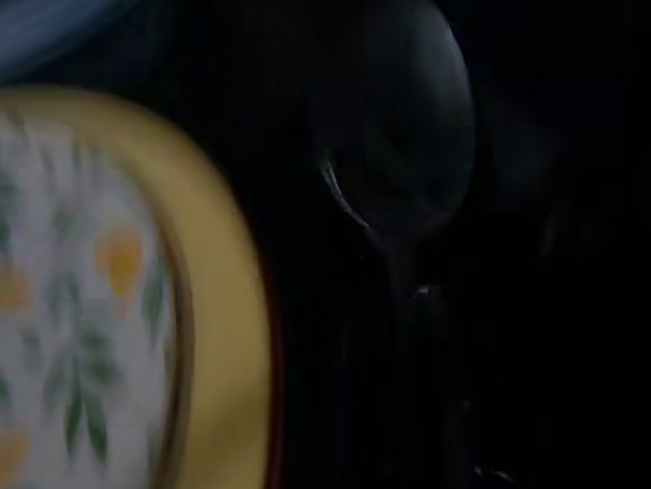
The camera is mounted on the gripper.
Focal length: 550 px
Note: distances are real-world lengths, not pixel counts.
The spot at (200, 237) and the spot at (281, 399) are 45mm apart.
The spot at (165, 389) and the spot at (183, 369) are 5mm apart.
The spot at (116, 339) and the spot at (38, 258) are 37mm apart.
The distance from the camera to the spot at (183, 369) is 121mm.
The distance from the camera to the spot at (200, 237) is 137mm.
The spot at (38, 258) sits 149mm from the camera.
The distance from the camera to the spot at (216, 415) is 115mm.
